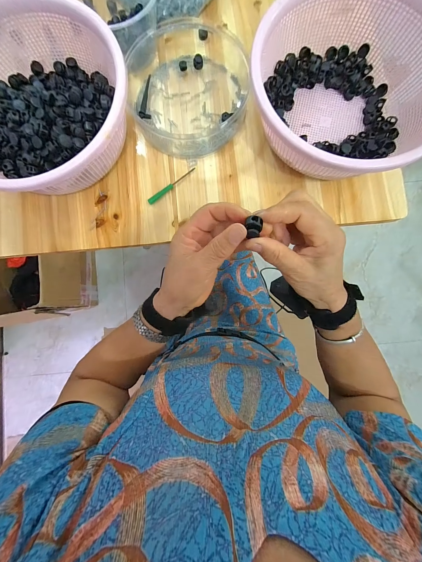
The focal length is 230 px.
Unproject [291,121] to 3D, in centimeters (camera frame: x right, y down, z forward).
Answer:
(13.7, -27.4, 38.5)

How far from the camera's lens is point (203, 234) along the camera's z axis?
23.3 centimetres

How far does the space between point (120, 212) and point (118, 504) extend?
1.212 feet

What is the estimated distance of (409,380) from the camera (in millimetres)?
1122

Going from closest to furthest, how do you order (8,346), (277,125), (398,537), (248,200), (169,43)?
(398,537) → (277,125) → (248,200) → (169,43) → (8,346)

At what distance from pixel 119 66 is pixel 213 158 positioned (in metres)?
0.172

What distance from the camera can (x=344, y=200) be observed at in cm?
38.3

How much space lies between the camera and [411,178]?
3.955 feet

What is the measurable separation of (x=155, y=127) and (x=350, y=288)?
15.75 inches

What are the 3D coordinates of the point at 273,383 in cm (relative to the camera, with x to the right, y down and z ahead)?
(7.1, 11.7, 25.6)

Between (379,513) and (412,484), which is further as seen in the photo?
(412,484)

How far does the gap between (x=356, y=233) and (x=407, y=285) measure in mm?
368

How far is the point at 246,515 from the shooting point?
5.58 inches

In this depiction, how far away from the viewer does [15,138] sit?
1.081ft

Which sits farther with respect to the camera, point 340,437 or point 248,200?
point 248,200

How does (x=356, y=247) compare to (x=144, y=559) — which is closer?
(x=144, y=559)

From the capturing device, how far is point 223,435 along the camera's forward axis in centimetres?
19.3

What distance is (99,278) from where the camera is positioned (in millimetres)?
1174

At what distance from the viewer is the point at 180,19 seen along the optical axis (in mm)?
405

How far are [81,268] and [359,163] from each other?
100.4 centimetres

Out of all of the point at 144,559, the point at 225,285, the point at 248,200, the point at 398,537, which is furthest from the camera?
the point at 225,285

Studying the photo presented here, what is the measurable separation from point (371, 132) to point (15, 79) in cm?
59.2

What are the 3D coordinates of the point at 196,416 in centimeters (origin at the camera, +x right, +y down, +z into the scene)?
(-1.3, 12.4, 20.7)
